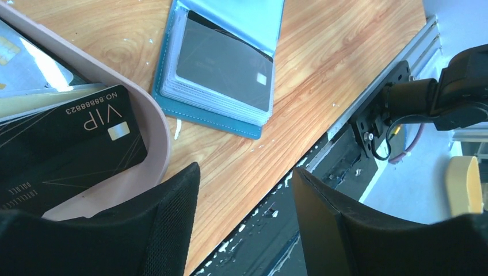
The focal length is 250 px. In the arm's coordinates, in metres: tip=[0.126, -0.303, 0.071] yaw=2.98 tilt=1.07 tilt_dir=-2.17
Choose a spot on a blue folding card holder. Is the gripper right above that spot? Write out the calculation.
Blue folding card holder: pixel (250, 18)
Going straight down, the gripper lands at: (199, 165)
Offset right in the picture ~ 0.038 m
Offset up in the picture ~ 0.129 m
Picture right, in the arm's axes = (cos(yaw), sin(yaw)) = (cos(2.98), sin(2.98)) = (-0.987, 0.161)
Picture up, in the arm's axes = (-sin(yaw), cos(yaw)) = (-0.161, -0.987)
Move = offset right * picture right + offset up * picture up = 0.038 * (-0.987, 0.161) + 0.129 * (-0.161, -0.987) = (-0.058, -0.121) m
New position = tip + move = (0.126, -0.303) + (-0.058, -0.121) = (0.068, -0.424) m
Length of the move = sqrt((-0.058)**2 + (-0.121)**2) = 0.134 m
Lined up (within 0.02 m)? 0.134 >= 0.02, so no
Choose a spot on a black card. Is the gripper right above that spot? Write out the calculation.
Black card: pixel (73, 144)
Going straight down, the gripper lands at: (199, 165)
Offset right in the picture ~ -0.086 m
Offset up in the picture ~ 0.014 m
Picture right, in the arm's axes = (cos(yaw), sin(yaw)) = (cos(2.98), sin(2.98)) = (-0.987, 0.161)
Picture up, in the arm's axes = (-sin(yaw), cos(yaw)) = (-0.161, -0.987)
Move = offset right * picture right + offset up * picture up = -0.086 * (-0.987, 0.161) + 0.014 * (-0.161, -0.987) = (0.083, -0.028) m
New position = tip + move = (0.126, -0.303) + (0.083, -0.028) = (0.209, -0.331) m
Length of the move = sqrt(0.083**2 + (-0.028)**2) = 0.088 m
Lined up (within 0.02 m)? 0.088 >= 0.02, so no
